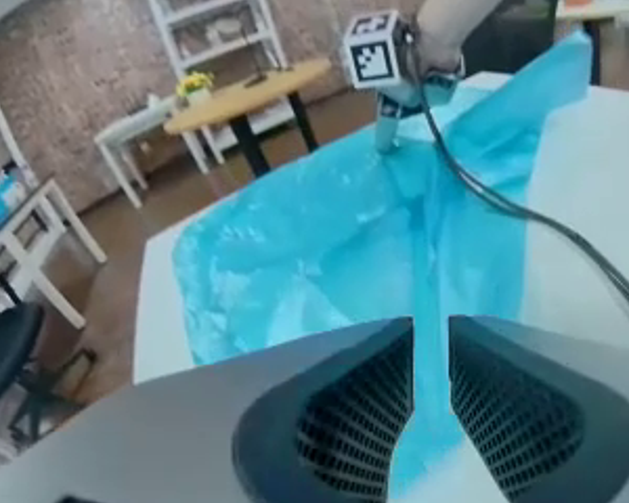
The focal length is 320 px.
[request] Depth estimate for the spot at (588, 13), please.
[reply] ~86.8 cm
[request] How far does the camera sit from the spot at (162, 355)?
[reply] ~35.2 cm
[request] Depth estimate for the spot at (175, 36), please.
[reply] ~293.3 cm
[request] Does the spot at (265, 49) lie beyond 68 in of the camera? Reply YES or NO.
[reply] YES
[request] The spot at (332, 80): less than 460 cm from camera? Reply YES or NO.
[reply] YES
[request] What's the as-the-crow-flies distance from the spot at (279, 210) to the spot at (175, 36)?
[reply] ~357.9 cm
